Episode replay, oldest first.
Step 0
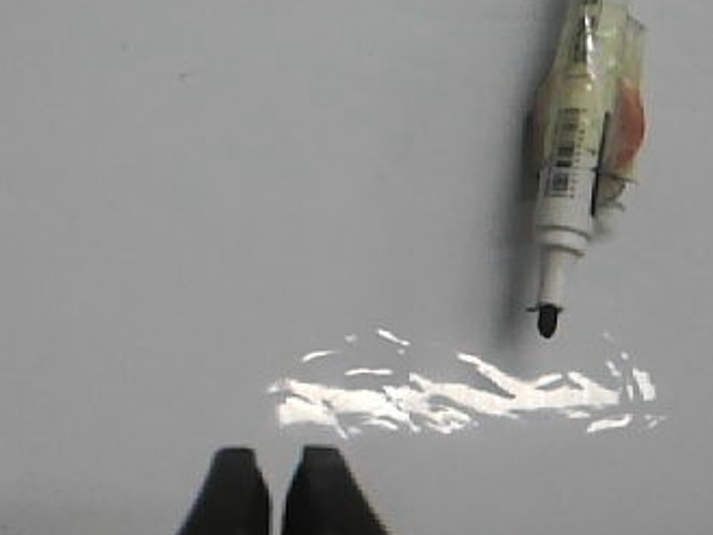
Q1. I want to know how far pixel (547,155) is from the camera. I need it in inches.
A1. approximately 10.9 inches

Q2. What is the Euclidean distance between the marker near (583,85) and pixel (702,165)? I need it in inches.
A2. approximately 2.0 inches

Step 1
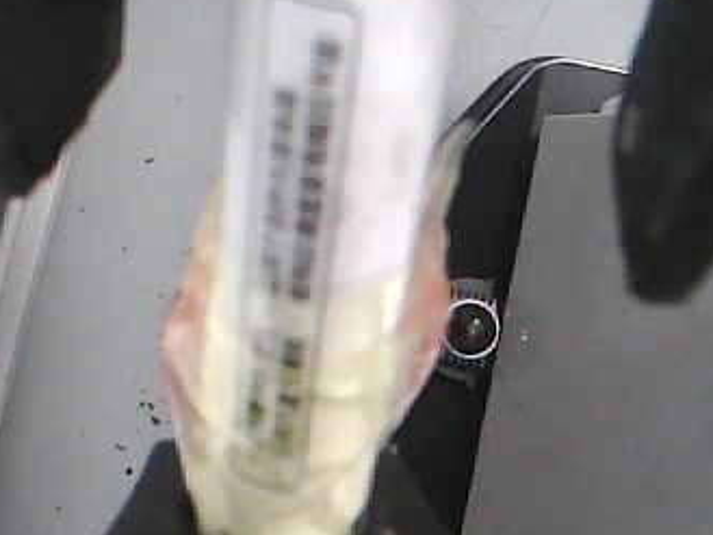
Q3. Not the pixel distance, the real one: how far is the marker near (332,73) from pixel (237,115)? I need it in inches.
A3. approximately 0.3 inches

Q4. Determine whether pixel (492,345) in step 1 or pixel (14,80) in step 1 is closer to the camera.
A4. pixel (14,80) in step 1

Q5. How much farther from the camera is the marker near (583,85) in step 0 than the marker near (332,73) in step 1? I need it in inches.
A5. 8.3 inches

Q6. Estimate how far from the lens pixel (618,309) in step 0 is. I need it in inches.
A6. approximately 11.6 inches

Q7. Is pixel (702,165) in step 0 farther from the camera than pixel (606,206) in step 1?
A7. no

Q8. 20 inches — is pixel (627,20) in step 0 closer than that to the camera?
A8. yes

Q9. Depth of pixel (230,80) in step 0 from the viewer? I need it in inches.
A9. approximately 11.4 inches

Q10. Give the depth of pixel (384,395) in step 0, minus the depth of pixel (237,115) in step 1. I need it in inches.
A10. 8.3 inches

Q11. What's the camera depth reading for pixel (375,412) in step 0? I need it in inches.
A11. approximately 11.0 inches

